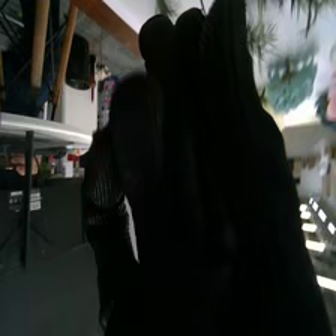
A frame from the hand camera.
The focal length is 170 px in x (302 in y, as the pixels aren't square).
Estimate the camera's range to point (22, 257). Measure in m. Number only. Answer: 0.520
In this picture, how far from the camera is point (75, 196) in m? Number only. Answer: 0.653
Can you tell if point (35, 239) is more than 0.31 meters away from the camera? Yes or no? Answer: yes
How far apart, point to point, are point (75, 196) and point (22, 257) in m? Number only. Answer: 0.187
